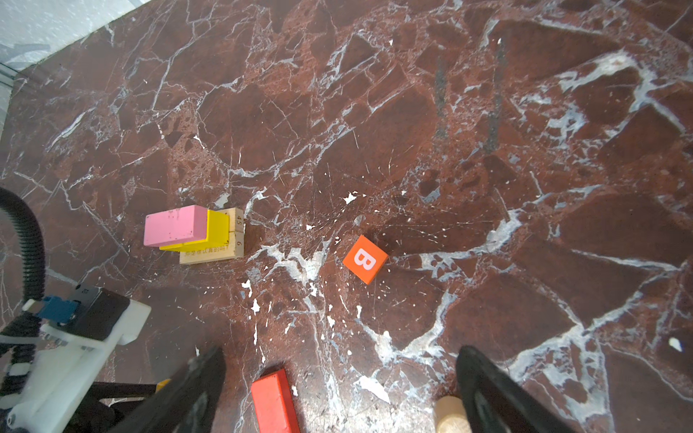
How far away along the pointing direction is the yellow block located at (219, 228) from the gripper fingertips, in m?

Around 0.158 metres

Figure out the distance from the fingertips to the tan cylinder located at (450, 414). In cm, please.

Around 13.0 centimetres

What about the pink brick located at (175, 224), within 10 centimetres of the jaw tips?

No

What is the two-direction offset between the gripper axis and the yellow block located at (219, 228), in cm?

Left: 11.8 centimetres, then down: 3.3 centimetres

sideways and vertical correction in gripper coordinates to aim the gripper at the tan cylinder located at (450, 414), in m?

Right: 0.078 metres, then down: 0.099 metres

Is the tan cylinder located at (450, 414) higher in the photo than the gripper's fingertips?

No

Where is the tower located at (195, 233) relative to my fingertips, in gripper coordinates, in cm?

Left: 12.5 centimetres, then down: 2.3 centimetres, then forward: 13.1 centimetres

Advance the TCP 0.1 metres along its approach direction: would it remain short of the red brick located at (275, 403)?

No

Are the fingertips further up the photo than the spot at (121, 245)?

No

